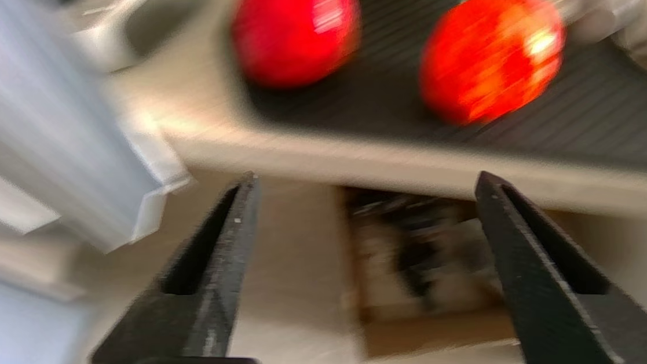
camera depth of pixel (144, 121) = 12 in
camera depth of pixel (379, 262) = 43 in
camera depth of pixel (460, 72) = 9 in
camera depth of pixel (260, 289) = 43 in
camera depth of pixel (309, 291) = 42 in
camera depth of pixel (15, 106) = 8 in
